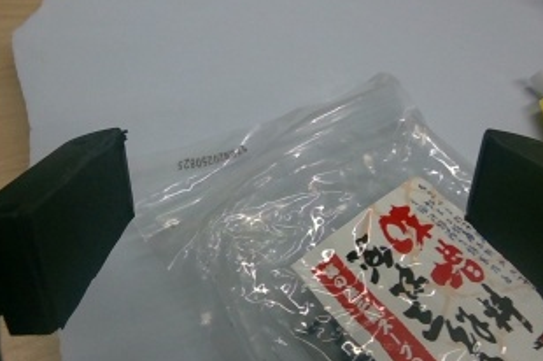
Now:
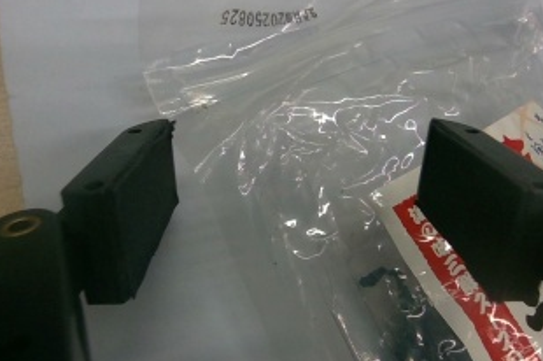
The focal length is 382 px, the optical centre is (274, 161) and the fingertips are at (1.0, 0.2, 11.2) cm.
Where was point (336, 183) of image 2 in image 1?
[267, 261]
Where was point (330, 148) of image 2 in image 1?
[259, 238]
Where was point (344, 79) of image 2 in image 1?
[265, 190]
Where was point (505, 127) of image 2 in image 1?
[391, 199]
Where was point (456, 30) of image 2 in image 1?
[348, 139]
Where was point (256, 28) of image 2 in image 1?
[204, 167]
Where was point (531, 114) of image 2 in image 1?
[415, 186]
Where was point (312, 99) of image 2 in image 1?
[243, 207]
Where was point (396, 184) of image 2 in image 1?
[312, 253]
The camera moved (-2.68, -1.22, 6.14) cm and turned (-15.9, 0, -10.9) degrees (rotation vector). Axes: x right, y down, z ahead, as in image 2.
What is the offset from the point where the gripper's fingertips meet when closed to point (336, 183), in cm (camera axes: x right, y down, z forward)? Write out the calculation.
Same point in image 1: (267, 261)
Lens distortion: small
Corrected for the turn = (267, 261) rotated by (15.9, 0, 10.9) degrees = (259, 150)
Disparity in x = 259 - 336 = -77 px
Pixels from centre = 259 - 274 = -15 px
Depth = (focal length * move right - pixels from centre * move ahead) / disparity = (382 * (-2.68) - (-15) * 6.14) / (-77) = (-1023.76 - (-92.1)) / (-77) = -931.66 / (-77) = 12.1 cm
Right of the camera = (x - centre x) * depth / focal length = (336 - 274) * 12.1 / 382 = 2.0 cm
Down from the camera = (y - centre y) * depth / focal length = (183 - 161) * 12.1 / 382 = 0.7 cm
From the fingertips = (right, down, depth) - fingertips = (2.0, 0.7, 12.1) - (1.0, 0.2, 11.2) = (1.0, 0.5, 0.9) cm
If I closed now, would that point be between the fingertips? maybe
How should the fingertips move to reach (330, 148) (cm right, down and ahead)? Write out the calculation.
Same point in image 1: (259, 238)
Lens distortion: small
Corrected for the turn = (259, 238) rotated by (15.9, 0, 10.9) degrees = (255, 127)
Disparity in x = 255 - 330 = -75 px
Pixels from centre = 255 - 274 = -19 px
Depth = (focal length * move right - pixels from centre * move ahead) / disparity = (382 * (-2.68) - (-19) * 6.14) / (-75) = (-1023.76 - (-116.66)) / (-75) = -907.1 / (-75) = 12.1 cm
Right of the camera = (x - centre x) * depth / focal length = (330 - 274) * 12.1 / 382 = 1.8 cm
Down from the camera = (y - centre y) * depth / focal length = (148 - 161) * 12.1 / 382 = -0.4 cm
From the fingertips = (right, down, depth) - fingertips = (1.8, -0.4, 12.1) - (1.0, 0.2, 11.2) = (0.8, -0.6, 0.9) cm
If I closed now, would that point be between the fingertips? maybe
